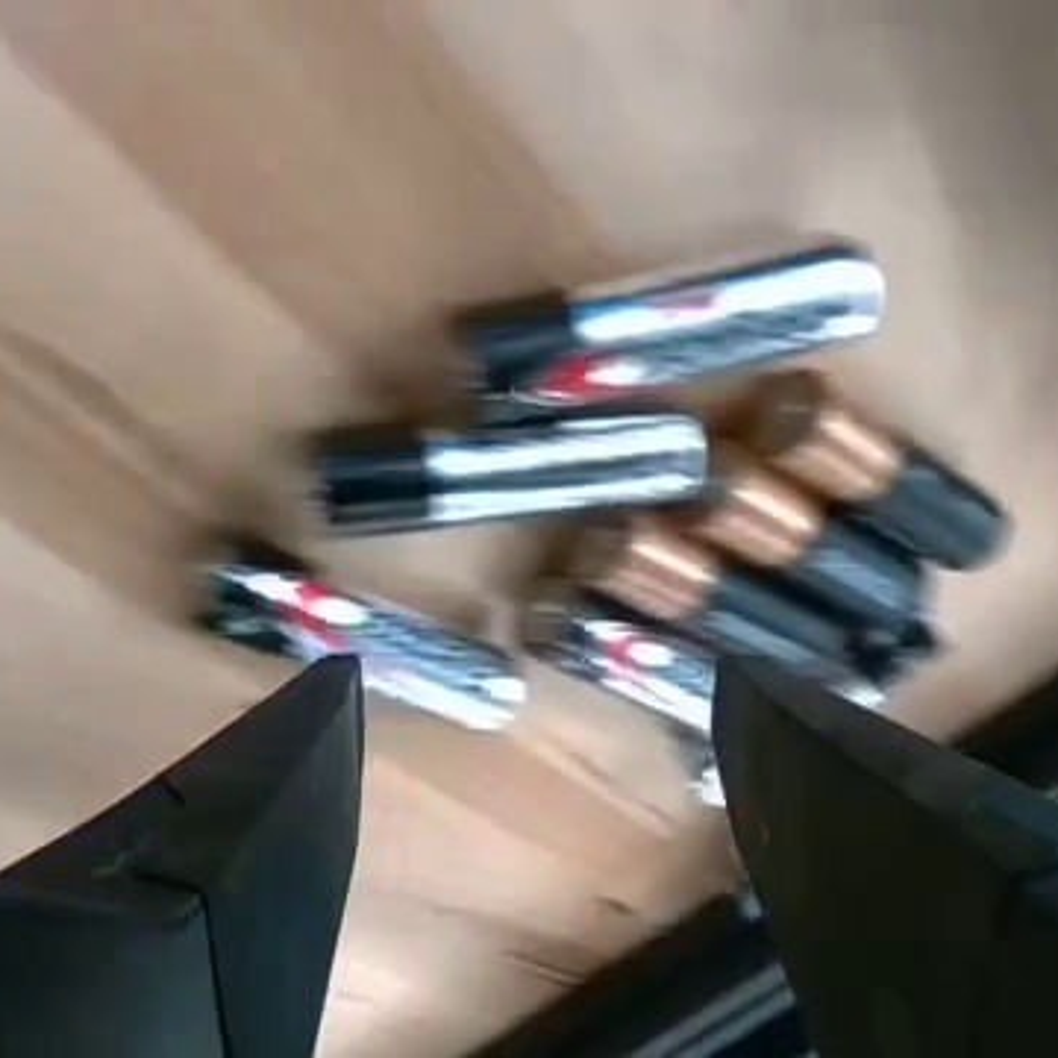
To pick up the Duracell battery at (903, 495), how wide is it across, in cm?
1.2 cm.
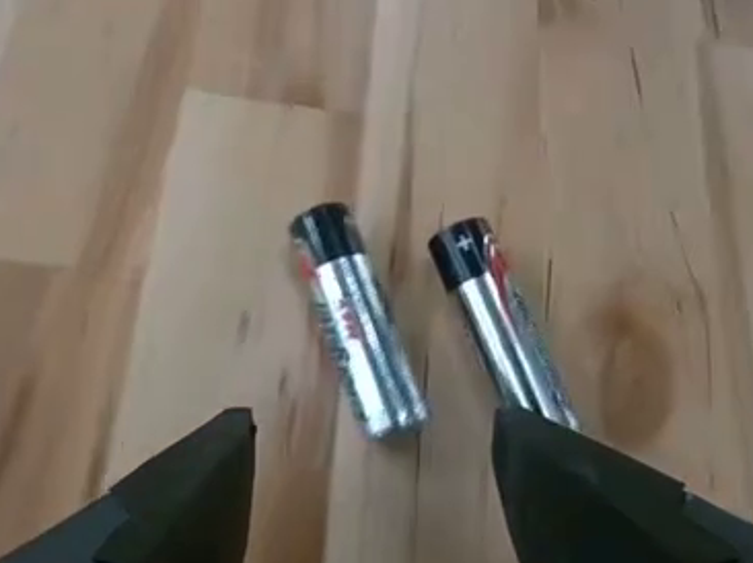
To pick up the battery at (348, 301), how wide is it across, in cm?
1.4 cm.
